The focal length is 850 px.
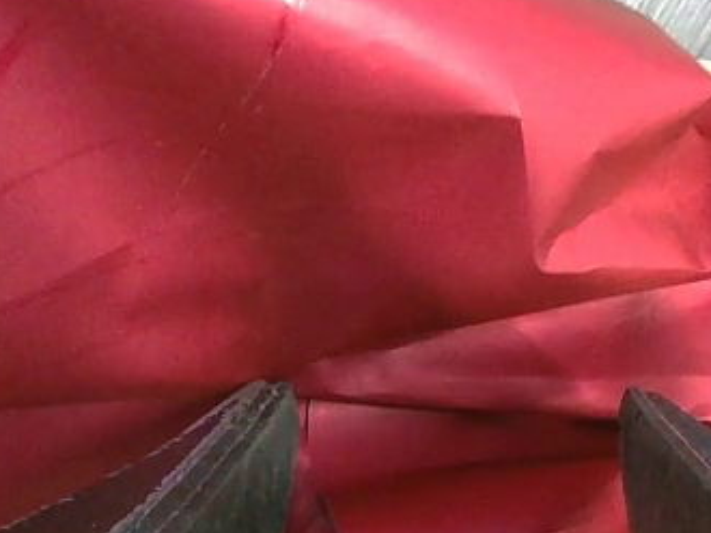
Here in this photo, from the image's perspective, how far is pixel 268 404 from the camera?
0.135 m

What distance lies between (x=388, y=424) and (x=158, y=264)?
0.046m

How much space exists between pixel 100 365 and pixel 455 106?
0.064m

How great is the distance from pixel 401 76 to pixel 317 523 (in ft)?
0.244

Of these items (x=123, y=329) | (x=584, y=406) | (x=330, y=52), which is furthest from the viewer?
(x=584, y=406)

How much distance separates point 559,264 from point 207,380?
58 mm

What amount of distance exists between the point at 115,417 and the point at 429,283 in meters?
0.052

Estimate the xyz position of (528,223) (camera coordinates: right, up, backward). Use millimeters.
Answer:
(26, 6, -124)

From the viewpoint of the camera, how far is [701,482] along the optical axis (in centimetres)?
9.4

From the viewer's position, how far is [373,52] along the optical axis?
10.2 centimetres

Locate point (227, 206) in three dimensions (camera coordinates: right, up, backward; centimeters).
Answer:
(-1.7, 0.8, -11.9)

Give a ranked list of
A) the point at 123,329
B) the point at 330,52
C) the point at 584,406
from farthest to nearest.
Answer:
the point at 584,406 > the point at 123,329 > the point at 330,52

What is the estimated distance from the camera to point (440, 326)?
138 mm

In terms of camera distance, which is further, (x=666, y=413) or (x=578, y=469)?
(x=578, y=469)

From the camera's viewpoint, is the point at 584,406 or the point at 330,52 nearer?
the point at 330,52

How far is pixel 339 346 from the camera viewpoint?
138mm

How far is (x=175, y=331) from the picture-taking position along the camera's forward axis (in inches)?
5.11

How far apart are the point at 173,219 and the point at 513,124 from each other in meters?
0.048

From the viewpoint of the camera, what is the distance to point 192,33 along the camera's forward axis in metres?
0.098

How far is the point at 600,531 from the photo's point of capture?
14.6 centimetres

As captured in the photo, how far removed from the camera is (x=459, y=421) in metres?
0.147

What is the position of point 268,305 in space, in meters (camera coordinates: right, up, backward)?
(-0.013, -0.006, -0.132)
